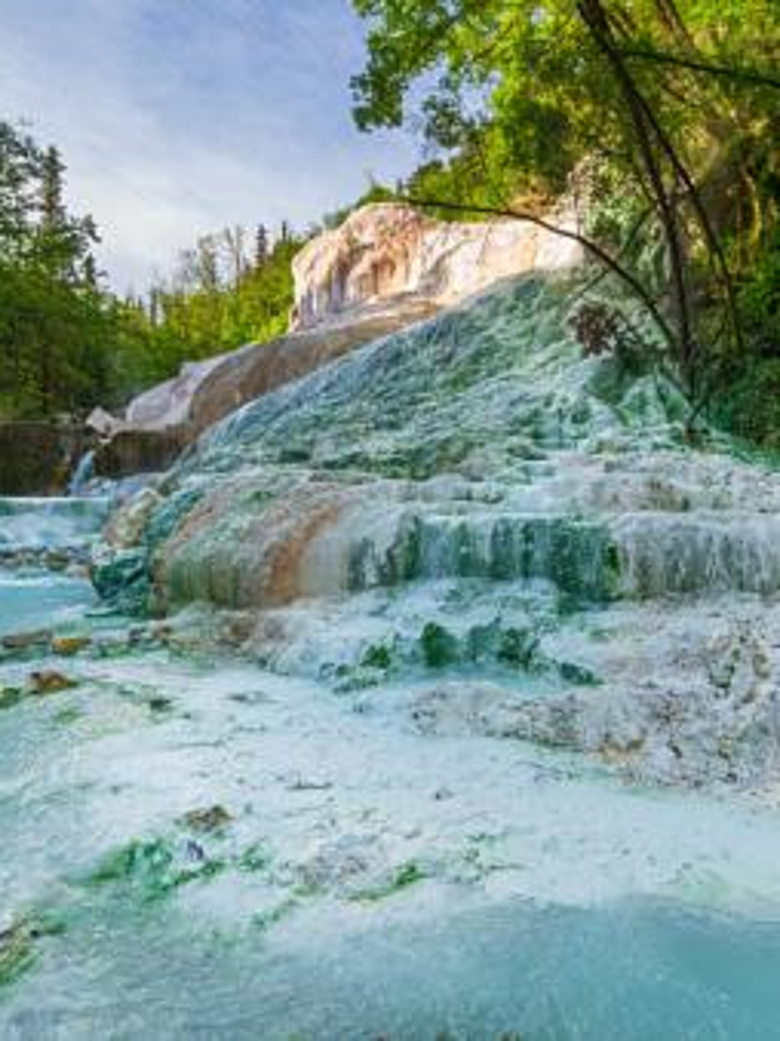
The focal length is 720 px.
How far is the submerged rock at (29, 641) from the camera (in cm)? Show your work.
Endpoints: (0, 645), (52, 636)
Real size ≈ 33.0 cm
Size in pixels = sqrt((52 - 0)^2 + (645 - 636)^2) = 53 px
Depth = focal length * real size / size in pixels = 720 * 33.0 / 53 = 448.3 cm
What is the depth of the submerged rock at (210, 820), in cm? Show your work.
Endpoints: (181, 819), (233, 819)
Real size ≈ 15.6 cm
Size in pixels = 233 - 181 = 52 px
Depth = focal length * real size / size in pixels = 720 * 15.6 / 52 = 216.0 cm
